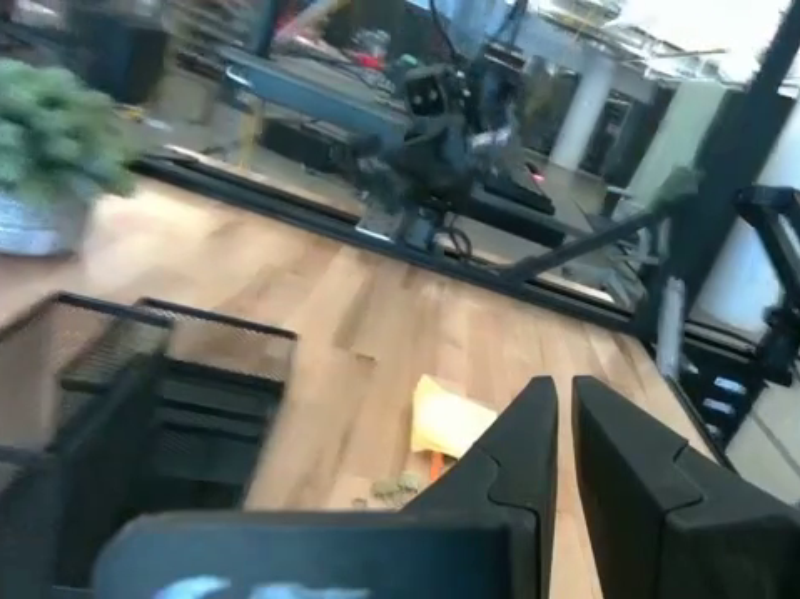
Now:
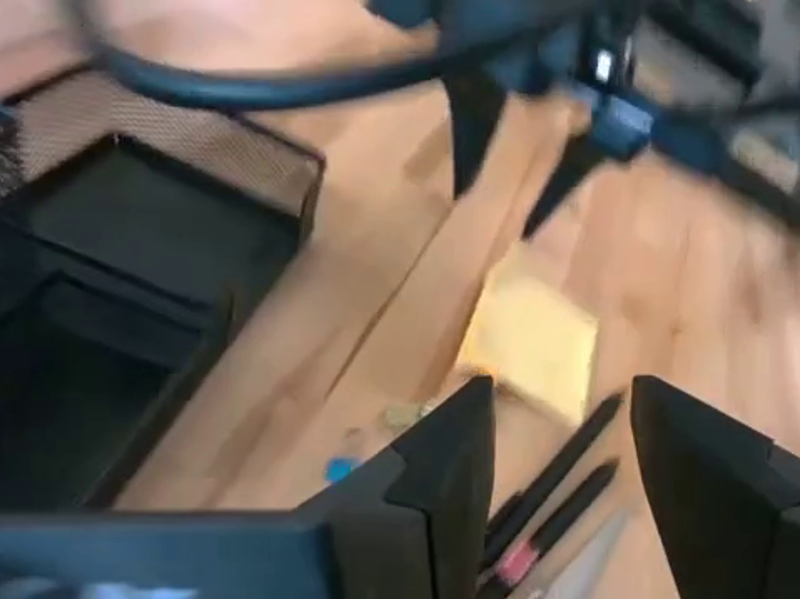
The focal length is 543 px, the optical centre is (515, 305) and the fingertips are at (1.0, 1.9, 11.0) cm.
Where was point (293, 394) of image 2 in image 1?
[310, 485]
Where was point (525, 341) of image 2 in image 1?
[453, 430]
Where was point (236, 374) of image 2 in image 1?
[268, 482]
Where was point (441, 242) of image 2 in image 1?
[375, 383]
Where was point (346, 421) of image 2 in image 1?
[351, 494]
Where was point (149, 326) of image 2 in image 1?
[223, 447]
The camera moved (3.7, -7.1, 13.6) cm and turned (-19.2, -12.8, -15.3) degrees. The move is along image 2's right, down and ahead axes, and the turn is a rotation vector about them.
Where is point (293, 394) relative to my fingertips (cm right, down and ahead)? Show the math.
In image 1: (310, 485)
Lens distortion: small
Without the rotation = (310, 485) rotated by (19.2, 12.8, 15.3) degrees = (432, 255)
Disparity in x = 432 - 293 = 139 px
Pixels from centre = 432 - 515 = -83 px
Depth = (focal length * move right - pixels from centre * move ahead) / disparity = (543 * 3.7 - (-83) * 13.6) / 139 = (2009.1 - (-1128.8)) / 139 = 3137.9 / 139 = 22.6 cm
Right of the camera = (x - centre x) * depth / focal length = (293 - 515) * 22.6 / 543 = -9.2 cm
Down from the camera = (y - centre y) * depth / focal length = (394 - 305) * 22.6 / 543 = 3.7 cm
From the fingertips = (right, down, depth) - fingertips = (-9.2, 3.7, 22.6) - (1.0, 1.9, 11.0) = (-10.2, 1.8, 11.6) cm
Is that point where the fingertips would close? no
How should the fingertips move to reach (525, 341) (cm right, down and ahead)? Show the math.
In image 1: (453, 430)
Lens distortion: small
Without the rotation = (453, 430) rotated by (19.2, 12.8, 15.3) degrees = (569, 243)
Disparity in y = 243 - 341 = -98 px
Pixels from centre = 243 - 305 = -62 px
Depth = (focal length * move down - pixels from centre * move ahead) / disparity = (543 * (-7.1) - (-62) * 13.6) / (-98) = (-3855.3 - (-843.2)) / (-98) = -3012.1 / (-98) = 30.7 cm
Right of the camera = (x - centre x) * depth / focal length = (525 - 515) * 30.7 / 543 = 0.6 cm
Down from the camera = (y - centre y) * depth / focal length = (341 - 305) * 30.7 / 543 = 2.0 cm
From the fingertips = (right, down, depth) - fingertips = (0.6, 2.0, 30.7) - (1.0, 1.9, 11.0) = (-0.4, 0.1, 19.7) cm
Is that point where the fingertips would close? no
